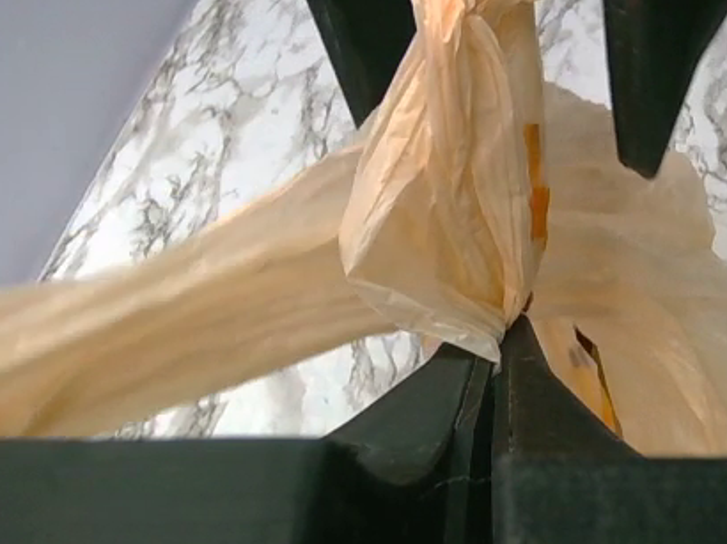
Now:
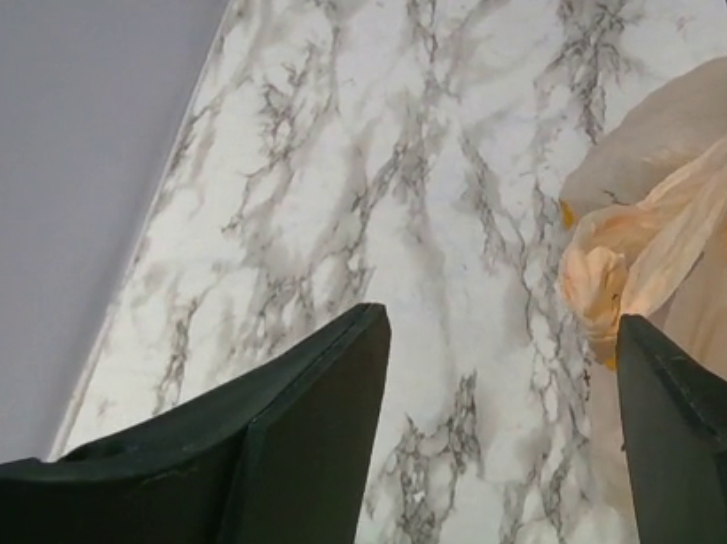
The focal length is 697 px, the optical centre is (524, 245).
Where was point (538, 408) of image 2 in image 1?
out of view
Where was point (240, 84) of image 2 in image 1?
[122, 200]
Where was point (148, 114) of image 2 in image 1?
[12, 234]
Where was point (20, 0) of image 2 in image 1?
out of view
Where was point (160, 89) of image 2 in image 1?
[32, 208]
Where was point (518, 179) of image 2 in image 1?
hidden
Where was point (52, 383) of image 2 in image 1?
out of view
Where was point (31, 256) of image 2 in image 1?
out of view
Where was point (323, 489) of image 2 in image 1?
on the gripper
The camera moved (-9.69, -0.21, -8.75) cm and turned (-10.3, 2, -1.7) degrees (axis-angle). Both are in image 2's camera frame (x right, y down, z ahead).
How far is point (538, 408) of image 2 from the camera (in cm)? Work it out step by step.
Match in image 1: out of view, so can't triangulate
Depth by eye: about 47.8 cm
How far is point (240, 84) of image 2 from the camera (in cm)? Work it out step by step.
Match in image 1: (122, 200)
Lens distortion: small
Without the rotation = (122, 200) rotated by (10.3, -2, 1.7) degrees = (79, 56)
Shift in x = 79 - 240 = -161 px
Pixels from centre = 79 - 524 = -445 px
Depth = (focal length * move right - pixels from centre * move ahead) / shift = (697 * (-9.69) - (-445) * (-8.75)) / (-161) = (-6753.93 - 3893.75) / (-161) = -10647.68 / (-161) = 66.1 cm
